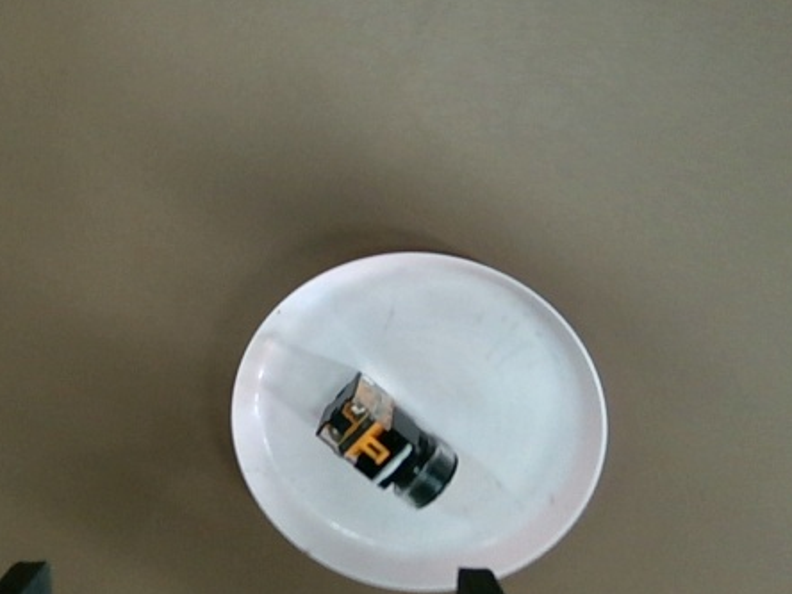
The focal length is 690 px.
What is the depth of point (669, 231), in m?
0.312
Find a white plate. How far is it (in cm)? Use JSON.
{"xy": [462, 343], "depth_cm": 34.4}
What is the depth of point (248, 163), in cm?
33.7
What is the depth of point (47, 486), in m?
0.418
